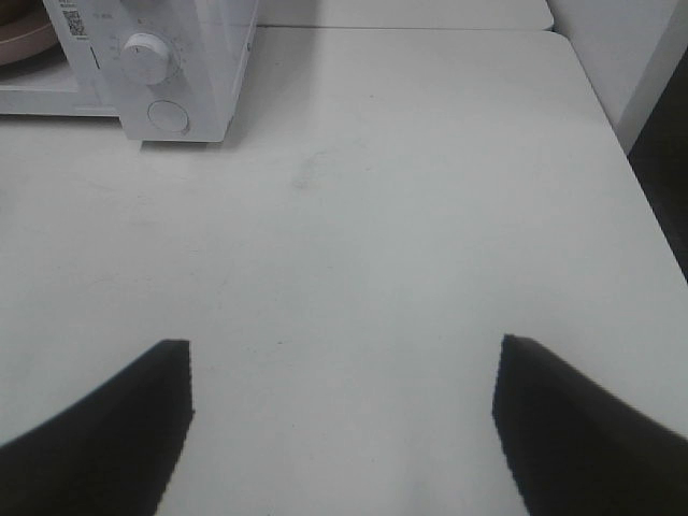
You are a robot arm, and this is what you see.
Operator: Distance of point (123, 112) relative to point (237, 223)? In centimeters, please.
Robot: 14.8 cm
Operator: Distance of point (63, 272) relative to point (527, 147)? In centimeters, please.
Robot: 43.8 cm
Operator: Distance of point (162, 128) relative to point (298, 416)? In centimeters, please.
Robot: 29.9 cm
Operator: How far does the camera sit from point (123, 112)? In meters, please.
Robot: 0.490 m
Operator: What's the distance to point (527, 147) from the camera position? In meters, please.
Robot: 0.541 m
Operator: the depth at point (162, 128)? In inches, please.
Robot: 19.8 in
